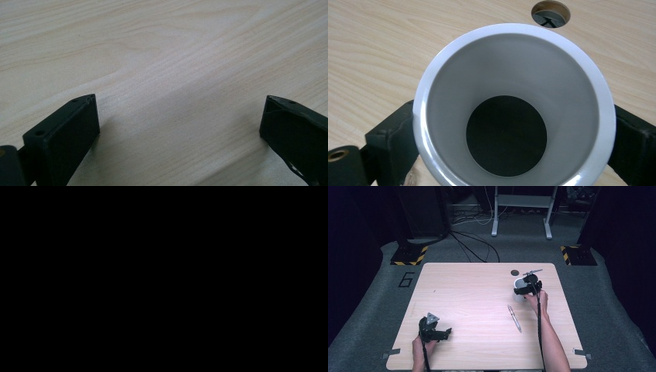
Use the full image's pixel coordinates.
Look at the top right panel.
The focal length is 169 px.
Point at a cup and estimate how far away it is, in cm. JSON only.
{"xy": [513, 105], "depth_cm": 13.5}
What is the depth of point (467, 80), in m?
0.096
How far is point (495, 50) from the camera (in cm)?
8.7
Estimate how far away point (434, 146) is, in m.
0.067
